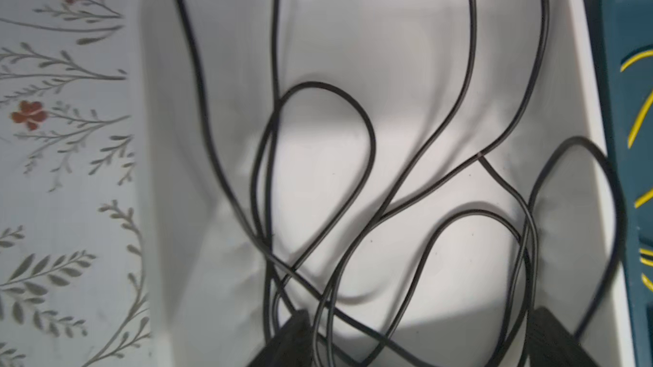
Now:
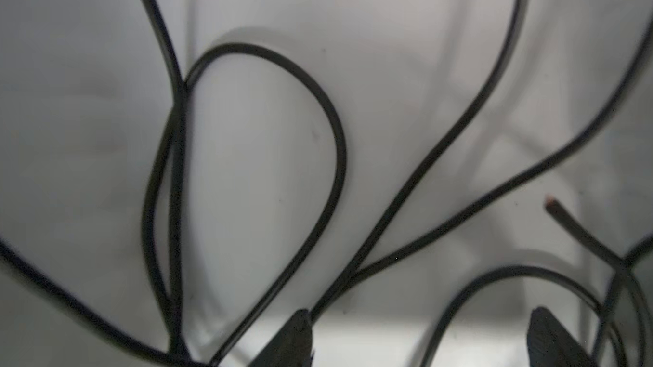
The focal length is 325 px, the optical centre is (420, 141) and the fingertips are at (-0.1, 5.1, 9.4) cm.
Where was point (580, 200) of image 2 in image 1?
[506, 171]
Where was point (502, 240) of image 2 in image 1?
[463, 195]
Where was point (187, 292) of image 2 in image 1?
[274, 230]
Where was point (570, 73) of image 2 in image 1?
[502, 99]
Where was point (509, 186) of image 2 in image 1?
[468, 162]
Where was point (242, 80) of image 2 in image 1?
[314, 101]
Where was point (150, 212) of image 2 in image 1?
[255, 175]
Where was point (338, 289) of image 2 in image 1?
[370, 225]
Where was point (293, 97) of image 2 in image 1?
[343, 111]
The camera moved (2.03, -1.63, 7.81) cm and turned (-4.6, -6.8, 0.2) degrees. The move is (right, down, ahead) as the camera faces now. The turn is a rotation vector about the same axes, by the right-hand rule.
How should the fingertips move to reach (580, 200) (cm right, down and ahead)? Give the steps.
In image 1: (506, 171)
Lens distortion: small
Corrected for the turn = (506, 171) rotated by (4.6, 6.8, -0.2) degrees = (548, 145)
Shift in y = 145 − 200 = -55 px
Pixels from centre = 145 − 141 = 4 px
Depth = (focal length × move down − pixels from centre × move ahead) ÷ shift = (325 × (-1.63) − 4 × 7.81) ÷ (-55) = (-529.75 − 31.24) ÷ (-55) = -560.99 ÷ (-55) = 10.2 cm
Right of the camera ≈ 5.0 cm
Down from the camera ≈ 1.7 cm
Offset = (right, down, depth) − fingertips = (5.0, 1.7, 10.2) − (-0.1, 5.1, 9.4) = (5.1, -3.4, 0.8) cm
Between the fingers? no
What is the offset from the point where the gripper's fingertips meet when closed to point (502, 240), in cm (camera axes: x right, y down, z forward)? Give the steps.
In image 1: (463, 195)
Lens distortion: small
Corrected for the turn = (463, 195) rotated by (4.6, 6.8, -0.2) degrees = (503, 169)
Shift in y = 169 − 240 = -71 px
Pixels from centre = 169 − 141 = 28 px
Depth = (focal length × move down − pixels from centre × move ahead) ÷ shift = (325 × (-1.63) − 28 × 7.81) ÷ (-71) = (-529.75 − 218.68) ÷ (-71) = -748.43 ÷ (-71) = 10.5 cm
Right of the camera ≈ 2.7 cm
Down from the camera ≈ 3.0 cm
Offset = (right, down, depth) − fingertips = (2.7, 3.0, 10.5) − (-0.1, 5.1, 9.4) = (2.8, -2.1, 1.1) cm
Between the fingers? no
